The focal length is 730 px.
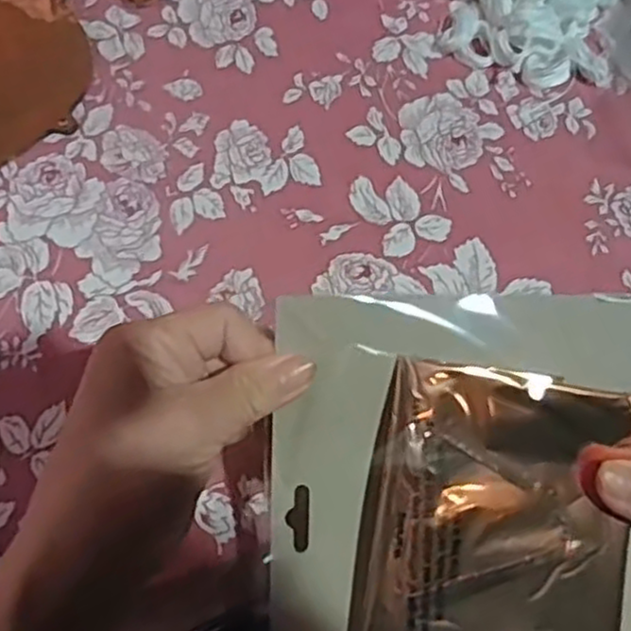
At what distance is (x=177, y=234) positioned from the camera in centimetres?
42.2

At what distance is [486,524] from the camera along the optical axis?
12.00 inches

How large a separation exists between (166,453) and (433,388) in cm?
10.9

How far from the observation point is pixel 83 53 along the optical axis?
48.0cm

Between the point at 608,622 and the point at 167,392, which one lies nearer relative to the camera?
the point at 167,392

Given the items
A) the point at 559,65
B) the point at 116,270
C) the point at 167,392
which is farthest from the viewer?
the point at 559,65

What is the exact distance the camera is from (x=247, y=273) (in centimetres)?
41.0

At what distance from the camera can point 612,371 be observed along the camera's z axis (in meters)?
0.307

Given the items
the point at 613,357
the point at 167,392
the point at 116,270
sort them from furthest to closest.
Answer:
the point at 116,270, the point at 613,357, the point at 167,392

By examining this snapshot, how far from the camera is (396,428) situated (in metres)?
0.299

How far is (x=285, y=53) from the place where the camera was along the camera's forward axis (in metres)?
0.479

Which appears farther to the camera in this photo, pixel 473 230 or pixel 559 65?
pixel 559 65

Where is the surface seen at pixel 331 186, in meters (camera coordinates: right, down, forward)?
(0.010, -0.078, 0.432)

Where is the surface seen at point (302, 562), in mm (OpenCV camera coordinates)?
(-5, 103, 313)

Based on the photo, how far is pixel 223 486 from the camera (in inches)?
14.18

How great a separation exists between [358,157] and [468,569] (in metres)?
0.245

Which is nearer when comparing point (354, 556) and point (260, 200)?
point (354, 556)

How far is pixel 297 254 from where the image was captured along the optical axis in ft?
1.357

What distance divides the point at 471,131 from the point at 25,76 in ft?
0.954

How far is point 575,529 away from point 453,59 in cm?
30.4

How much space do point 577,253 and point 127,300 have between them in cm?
25.3

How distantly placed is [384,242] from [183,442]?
198mm

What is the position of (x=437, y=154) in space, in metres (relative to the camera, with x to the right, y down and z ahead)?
(0.075, -0.099, 0.440)
